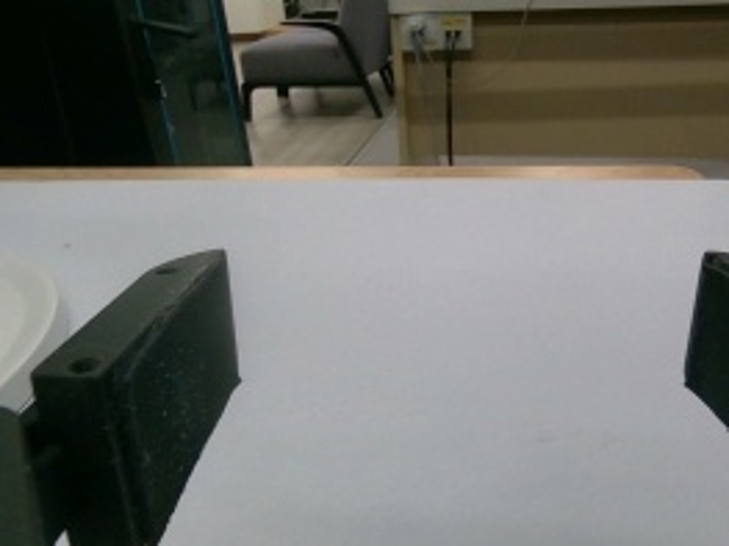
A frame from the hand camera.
closer to viewer the spot at x=358, y=115 vs the spot at x=54, y=198: The spot at x=54, y=198
front-most of the spot at x=674, y=137, the spot at x=292, y=54: The spot at x=674, y=137
the spot at x=234, y=84 distance to camera: 201 centimeters
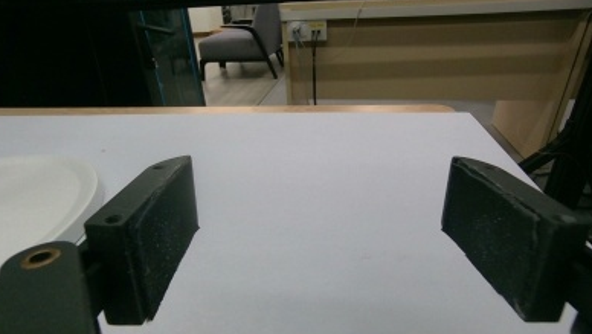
closer to viewer the spot at x=482, y=104 vs the spot at x=176, y=228: The spot at x=176, y=228
the spot at x=461, y=49 distance to camera: 135 centimeters
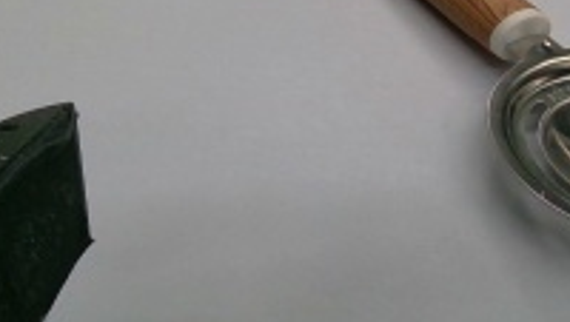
closer to viewer the spot at x=289, y=306 vs the spot at x=195, y=115: The spot at x=289, y=306
the spot at x=354, y=61 distance to camera: 20 centimeters
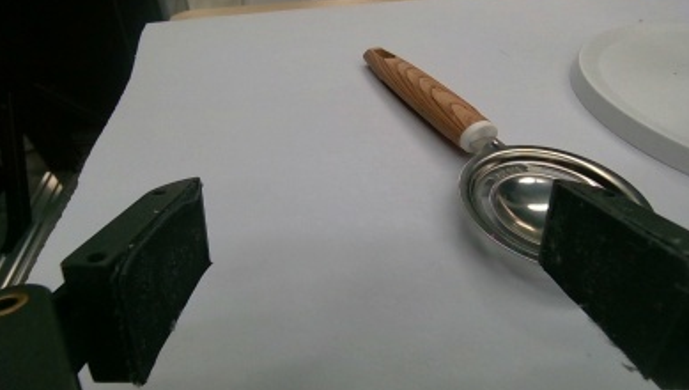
closer to viewer the spot at x=519, y=208 vs the spot at x=456, y=378: The spot at x=456, y=378
the spot at x=541, y=319 distance to camera: 14 centimeters
